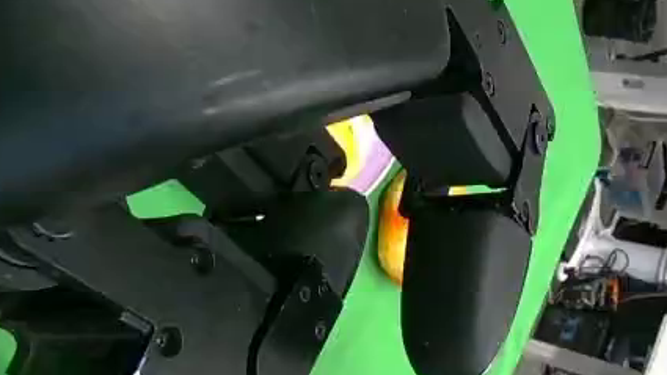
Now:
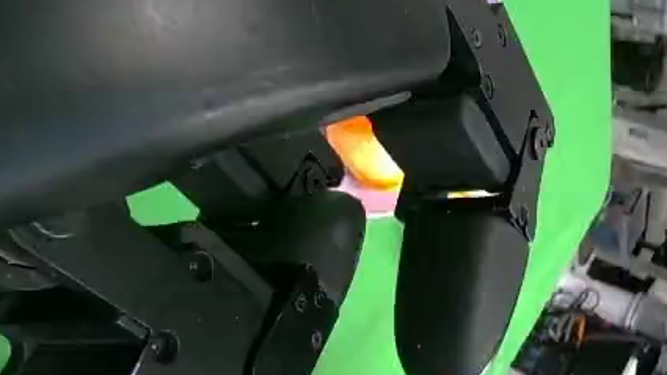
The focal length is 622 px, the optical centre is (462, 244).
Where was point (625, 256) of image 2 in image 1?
[649, 211]
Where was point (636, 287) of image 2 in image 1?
[664, 241]
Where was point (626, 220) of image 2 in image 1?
[645, 174]
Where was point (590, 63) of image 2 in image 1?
[553, 18]
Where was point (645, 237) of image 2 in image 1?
out of view
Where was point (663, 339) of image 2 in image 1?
out of view
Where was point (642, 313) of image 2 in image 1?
out of view
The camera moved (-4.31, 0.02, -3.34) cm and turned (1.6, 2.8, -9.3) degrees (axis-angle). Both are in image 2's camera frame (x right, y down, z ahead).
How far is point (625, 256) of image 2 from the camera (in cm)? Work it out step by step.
Match in image 1: (649, 211)
Lens distortion: small
With the camera's turn undone = (649, 211) rotated by (-1.6, -2.8, 9.3) degrees = (618, 256)
Disparity in x = 618 − 625 = -7 px, too small to triangulate
Depth by eye ≈ 326.4 cm
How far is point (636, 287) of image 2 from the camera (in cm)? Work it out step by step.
Match in image 1: (664, 241)
Lens distortion: small
With the camera's turn undone = (664, 241) rotated by (-1.6, -2.8, 9.3) degrees = (628, 288)
Disparity in x = 628 − 636 = -8 px, too small to triangulate
Depth by eye ≈ 311.6 cm
